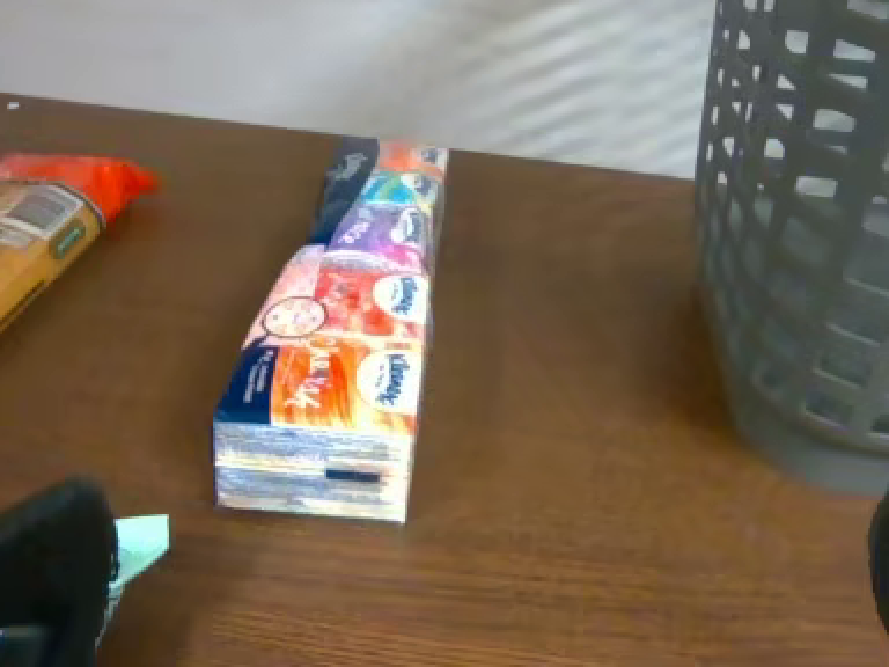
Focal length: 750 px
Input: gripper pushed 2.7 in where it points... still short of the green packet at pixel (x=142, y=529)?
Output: Yes.
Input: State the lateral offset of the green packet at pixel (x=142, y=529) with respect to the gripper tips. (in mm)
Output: left 118
